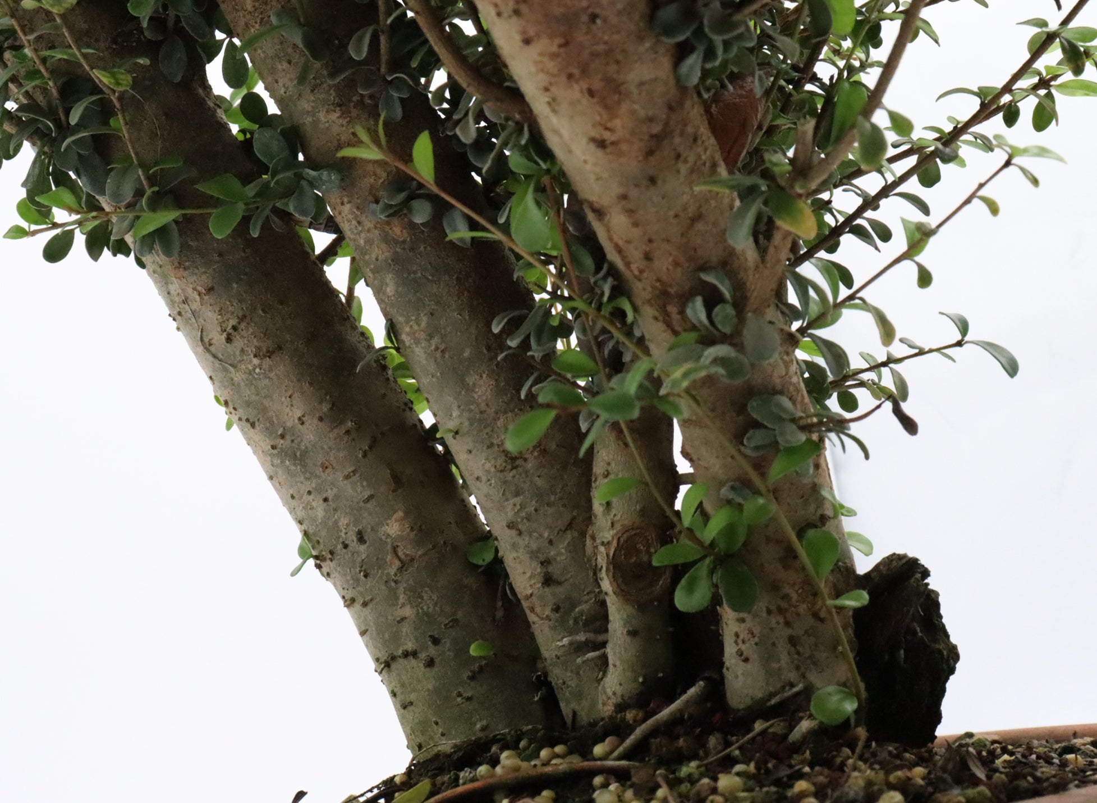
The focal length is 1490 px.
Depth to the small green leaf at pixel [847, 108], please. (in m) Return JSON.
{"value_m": 0.340}
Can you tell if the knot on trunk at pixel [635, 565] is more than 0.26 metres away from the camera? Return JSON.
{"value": true}
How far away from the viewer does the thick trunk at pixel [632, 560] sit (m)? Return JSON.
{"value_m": 0.426}
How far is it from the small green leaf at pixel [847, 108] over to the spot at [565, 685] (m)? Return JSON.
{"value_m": 0.203}
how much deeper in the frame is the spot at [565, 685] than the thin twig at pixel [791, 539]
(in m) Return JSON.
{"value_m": 0.069}
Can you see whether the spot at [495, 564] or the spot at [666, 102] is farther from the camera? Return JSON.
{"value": "spot at [495, 564]"}
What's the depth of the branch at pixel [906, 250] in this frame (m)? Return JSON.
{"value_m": 0.387}
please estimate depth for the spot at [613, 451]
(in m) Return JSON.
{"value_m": 0.431}
